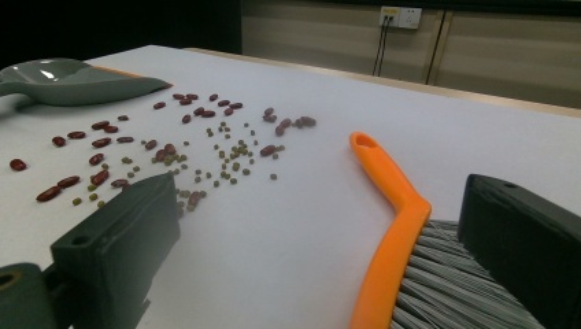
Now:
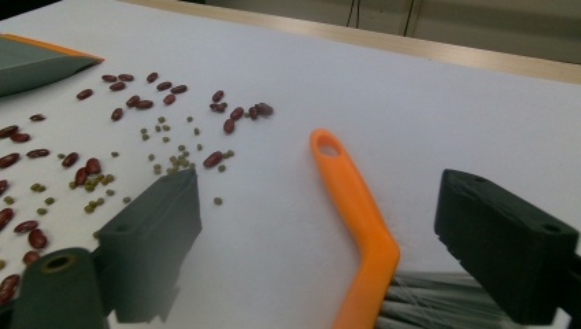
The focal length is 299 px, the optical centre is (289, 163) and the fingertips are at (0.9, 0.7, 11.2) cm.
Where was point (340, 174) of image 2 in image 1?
[377, 159]
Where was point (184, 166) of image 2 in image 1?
[243, 154]
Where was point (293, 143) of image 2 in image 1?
[335, 143]
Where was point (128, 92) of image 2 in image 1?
[194, 106]
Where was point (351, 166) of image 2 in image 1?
[386, 155]
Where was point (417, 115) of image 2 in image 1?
[441, 131]
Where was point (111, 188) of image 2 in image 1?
[185, 163]
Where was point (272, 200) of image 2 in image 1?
[318, 179]
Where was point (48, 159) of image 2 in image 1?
[133, 144]
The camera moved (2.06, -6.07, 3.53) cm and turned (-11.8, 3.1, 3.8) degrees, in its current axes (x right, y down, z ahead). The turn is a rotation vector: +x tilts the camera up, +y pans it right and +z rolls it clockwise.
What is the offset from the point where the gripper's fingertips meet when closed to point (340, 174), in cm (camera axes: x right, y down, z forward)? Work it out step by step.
In image 1: (377, 159)
Lens distortion: small
Corrected for the turn = (377, 159) rotated by (11.8, -3.1, -3.8) degrees = (359, 91)
Shift in y = 91 − 174 = -83 px
Pixels from centre = 91 − 163 = -72 px
Depth = (focal length × move down − pixels from centre × move ahead) / shift = (299 × (-6.07) − (-72) × 3.53) / (-83) = (-1814.93 − (-254.16)) / (-83) = -1560.77 / (-83) = 18.8 cm
Right of the camera = (x − centre x) × depth / focal length = (340 − 289) × 18.8 / 299 = 3.2 cm
Down from the camera = (y − centre y) × depth / focal length = (174 − 163) × 18.8 / 299 = 0.7 cm
From the fingertips = (right, down, depth) − fingertips = (3.2, 0.7, 18.8) − (0.9, 0.7, 11.2) = (2.3, 0.0, 7.6) cm
Between the fingers? no
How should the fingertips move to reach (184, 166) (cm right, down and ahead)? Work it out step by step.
In image 1: (243, 154)
Lens distortion: small
Corrected for the turn = (243, 154) rotated by (11.8, -3.1, -3.8) degrees = (222, 94)
Shift in y = 94 − 166 = -72 px
Pixels from centre = 94 − 163 = -69 px
Depth = (focal length × move down − pixels from centre × move ahead) / shift = (299 × (-6.07) − (-69) × 3.53) / (-72) = (-1814.93 − (-243.57)) / (-72) = -1571.36 / (-72) = 21.8 cm
Right of the camera = (x − centre x) × depth / focal length = (184 − 289) × 21.8 / 299 = -7.7 cm
Down from the camera = (y − centre y) × depth / focal length = (166 − 163) × 21.8 / 299 = 0.2 cm
From the fingertips = (right, down, depth) − fingertips = (-7.7, 0.2, 21.8) − (0.9, 0.7, 11.2) = (-8.6, -0.5, 10.6) cm
Between the fingers? no
